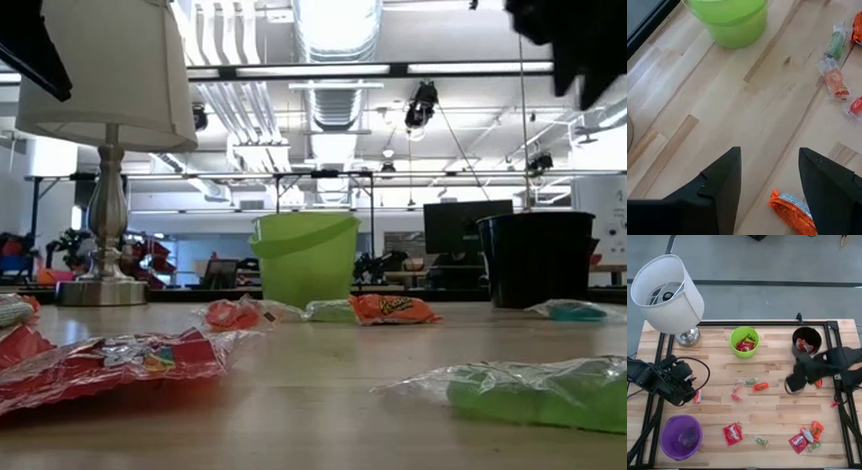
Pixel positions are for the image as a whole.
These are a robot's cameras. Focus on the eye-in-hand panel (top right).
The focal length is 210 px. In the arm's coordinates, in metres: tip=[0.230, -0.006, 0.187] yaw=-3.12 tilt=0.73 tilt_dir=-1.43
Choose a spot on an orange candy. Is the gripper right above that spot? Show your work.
Orange candy: pixel (792, 209)
Spot straight below the gripper: (774, 185)
Gap right in the image ≈ 0.021 m
Gap up in the image ≈ -0.029 m
Image right, in the arm's axes = (cos(yaw), sin(yaw)) = (cos(-3.12), sin(-3.12)) = (-1.000, -0.022)
Image up, in the arm's axes = (-sin(yaw), cos(yaw)) = (0.022, -1.000)
Move = gap right × image right + gap up × image up = 0.021 × (-1.000, -0.022) + (-0.029) × (0.022, -1.000) = (-0.022, 0.029) m
New position = tip + move = (0.230, -0.006) + (-0.022, 0.029) = (0.208, 0.023) m
Distance to move = √((-0.022)² + 0.029²) = 0.036 m
Lined up (within 0.02 m)? 0.036 ≥ 0.02, so no
